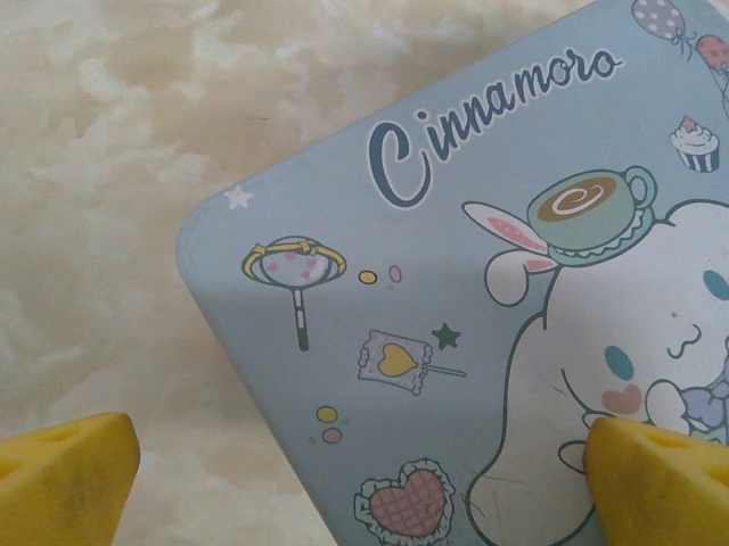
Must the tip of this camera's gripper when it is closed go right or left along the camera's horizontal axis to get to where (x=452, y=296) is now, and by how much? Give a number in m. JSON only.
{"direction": "right", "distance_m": 0.020}

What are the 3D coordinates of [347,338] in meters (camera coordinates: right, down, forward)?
(-0.002, 0.013, 0.095)

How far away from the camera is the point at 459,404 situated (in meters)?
0.094

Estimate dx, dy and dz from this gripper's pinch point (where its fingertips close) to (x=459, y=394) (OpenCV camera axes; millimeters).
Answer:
(21, -9, 1)

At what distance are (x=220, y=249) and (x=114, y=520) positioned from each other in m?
0.058

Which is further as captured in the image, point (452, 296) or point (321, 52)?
point (321, 52)

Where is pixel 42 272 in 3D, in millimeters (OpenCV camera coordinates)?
(-120, -2, 169)

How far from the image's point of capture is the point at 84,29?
204 mm

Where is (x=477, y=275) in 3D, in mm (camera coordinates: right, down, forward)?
(27, 0, 101)

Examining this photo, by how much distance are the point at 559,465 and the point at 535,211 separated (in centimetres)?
5.6

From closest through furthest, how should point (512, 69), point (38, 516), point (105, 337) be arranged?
1. point (38, 516)
2. point (512, 69)
3. point (105, 337)

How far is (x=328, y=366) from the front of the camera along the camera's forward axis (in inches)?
3.68

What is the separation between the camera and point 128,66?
0.656ft

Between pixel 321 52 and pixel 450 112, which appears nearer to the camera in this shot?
pixel 450 112

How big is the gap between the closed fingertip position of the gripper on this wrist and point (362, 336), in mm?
22

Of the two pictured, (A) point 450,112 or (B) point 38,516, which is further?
(A) point 450,112

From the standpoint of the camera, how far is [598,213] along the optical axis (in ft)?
0.348

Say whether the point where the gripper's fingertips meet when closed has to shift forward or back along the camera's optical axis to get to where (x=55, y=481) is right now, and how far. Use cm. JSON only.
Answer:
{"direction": "back", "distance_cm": 2.3}

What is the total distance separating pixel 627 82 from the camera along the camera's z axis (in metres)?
0.114

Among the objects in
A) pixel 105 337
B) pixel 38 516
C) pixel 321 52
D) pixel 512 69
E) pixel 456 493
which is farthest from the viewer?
pixel 321 52

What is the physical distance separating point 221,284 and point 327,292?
23 mm

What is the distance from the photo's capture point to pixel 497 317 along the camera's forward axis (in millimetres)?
99

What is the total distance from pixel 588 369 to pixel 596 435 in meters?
0.014

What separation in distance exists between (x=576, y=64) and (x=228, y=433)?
15.6 centimetres

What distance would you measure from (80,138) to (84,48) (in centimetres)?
4.8

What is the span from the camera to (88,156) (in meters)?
0.185

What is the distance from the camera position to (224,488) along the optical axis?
0.499 ft
